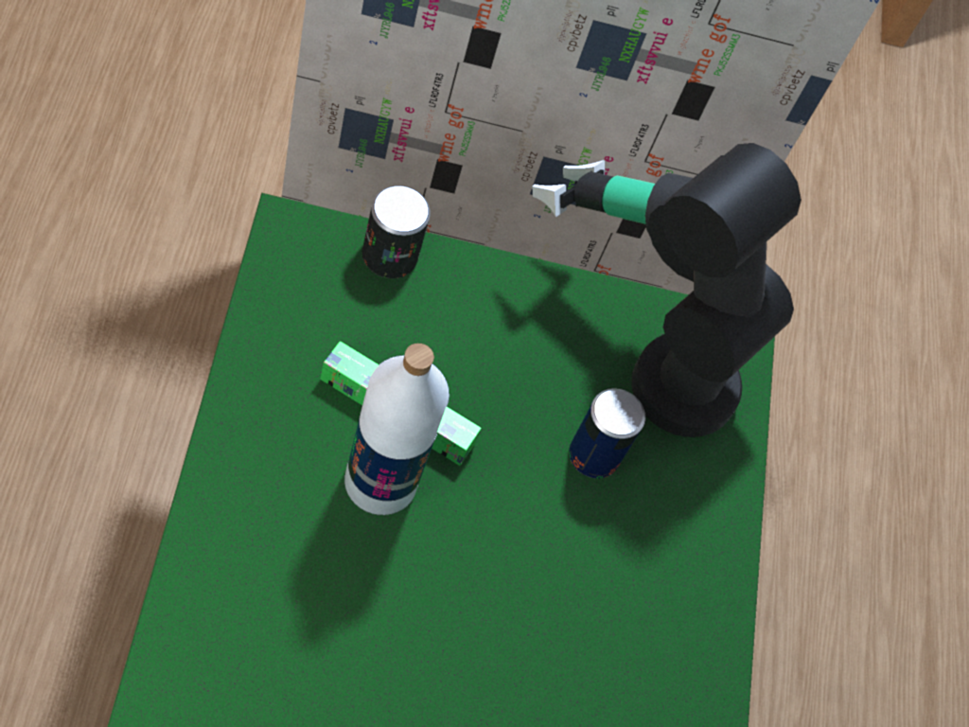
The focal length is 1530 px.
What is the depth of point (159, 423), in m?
2.508
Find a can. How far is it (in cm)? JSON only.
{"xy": [396, 232], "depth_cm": 189.3}
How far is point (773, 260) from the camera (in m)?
2.906
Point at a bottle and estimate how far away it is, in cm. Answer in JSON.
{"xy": [396, 431], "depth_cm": 163.4}
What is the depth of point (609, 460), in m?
1.852
